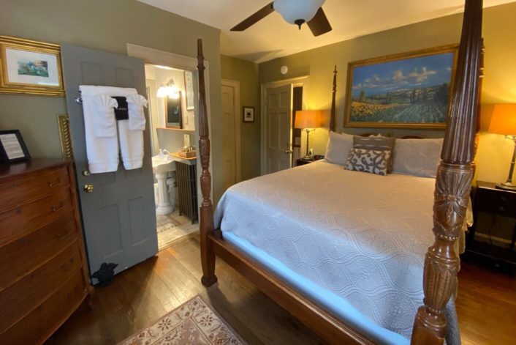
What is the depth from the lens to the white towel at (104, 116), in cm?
180.5
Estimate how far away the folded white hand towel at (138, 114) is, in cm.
200.0
